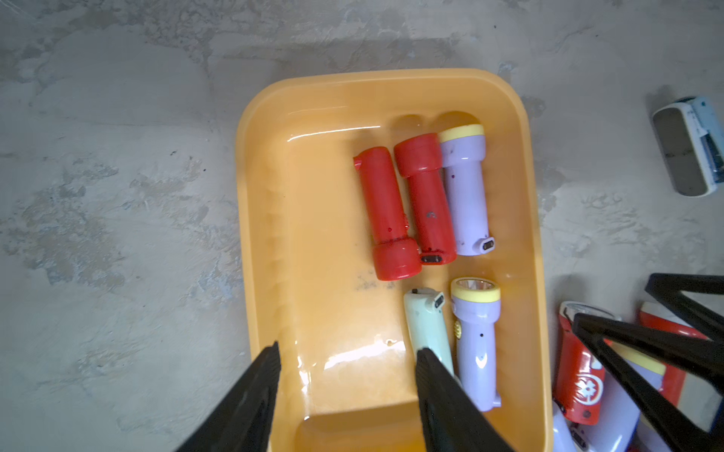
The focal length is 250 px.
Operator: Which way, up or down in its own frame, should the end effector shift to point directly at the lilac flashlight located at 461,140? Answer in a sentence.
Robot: Move the gripper up.
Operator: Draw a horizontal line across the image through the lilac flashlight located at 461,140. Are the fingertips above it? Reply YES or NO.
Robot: NO.
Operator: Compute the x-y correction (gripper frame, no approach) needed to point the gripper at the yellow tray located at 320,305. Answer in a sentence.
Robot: The gripper should go 0.033 m to the left and 0.108 m down.
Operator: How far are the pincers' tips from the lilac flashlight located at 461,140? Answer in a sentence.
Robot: I'd put it at 0.216 m.
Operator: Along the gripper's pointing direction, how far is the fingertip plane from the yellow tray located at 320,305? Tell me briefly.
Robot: Looks like 0.139 m.
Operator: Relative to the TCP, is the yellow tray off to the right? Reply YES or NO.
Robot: NO
